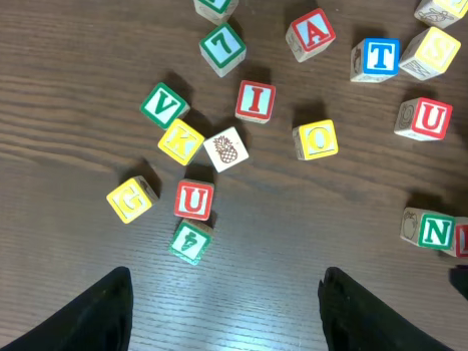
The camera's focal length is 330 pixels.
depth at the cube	0.273m.
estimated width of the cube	0.038m.
